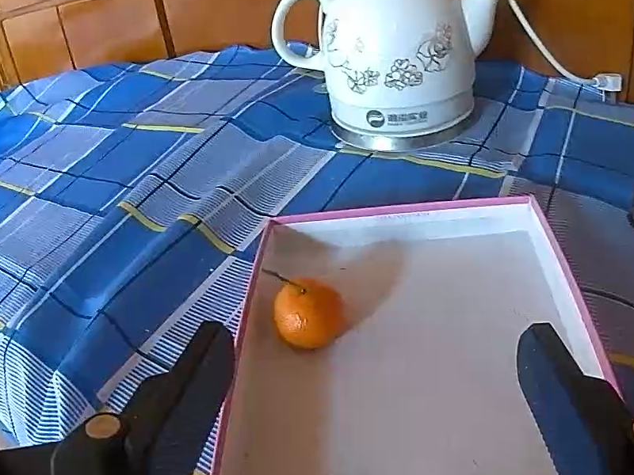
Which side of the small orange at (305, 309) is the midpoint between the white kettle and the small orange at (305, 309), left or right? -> right
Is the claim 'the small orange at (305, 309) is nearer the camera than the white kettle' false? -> no
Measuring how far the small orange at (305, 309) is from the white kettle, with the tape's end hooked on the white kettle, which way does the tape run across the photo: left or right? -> left
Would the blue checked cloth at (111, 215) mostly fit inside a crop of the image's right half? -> no
